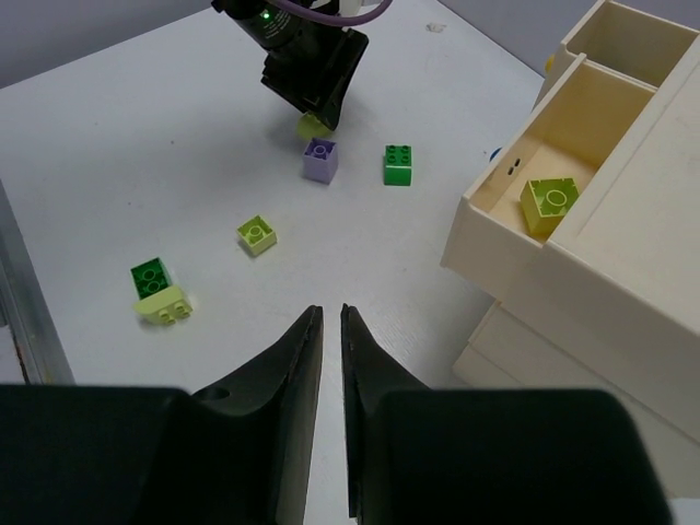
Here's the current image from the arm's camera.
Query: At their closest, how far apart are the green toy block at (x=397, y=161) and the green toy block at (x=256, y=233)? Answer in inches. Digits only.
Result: 5.8
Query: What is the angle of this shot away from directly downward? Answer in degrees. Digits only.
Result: 29
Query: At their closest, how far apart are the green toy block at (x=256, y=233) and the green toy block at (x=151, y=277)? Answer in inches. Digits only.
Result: 3.3
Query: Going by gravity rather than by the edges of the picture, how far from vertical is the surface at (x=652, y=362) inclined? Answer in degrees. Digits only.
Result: 0
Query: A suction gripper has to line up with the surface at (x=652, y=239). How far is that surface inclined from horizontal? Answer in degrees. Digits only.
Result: 1
